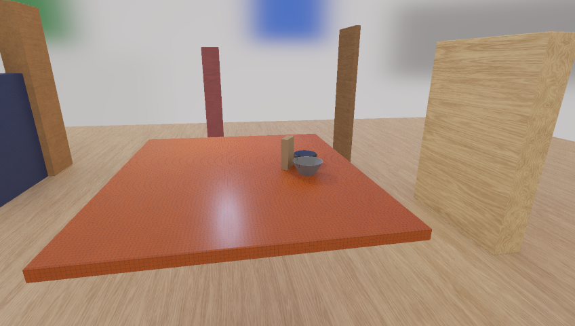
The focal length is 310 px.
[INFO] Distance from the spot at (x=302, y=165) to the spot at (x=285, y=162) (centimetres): 9
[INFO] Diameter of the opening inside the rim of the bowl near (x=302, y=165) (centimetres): 9
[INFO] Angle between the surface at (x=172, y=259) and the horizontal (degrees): 89
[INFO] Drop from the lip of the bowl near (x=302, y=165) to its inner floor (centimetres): 4
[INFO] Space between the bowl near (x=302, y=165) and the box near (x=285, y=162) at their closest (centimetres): 2
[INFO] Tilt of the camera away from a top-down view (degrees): 72
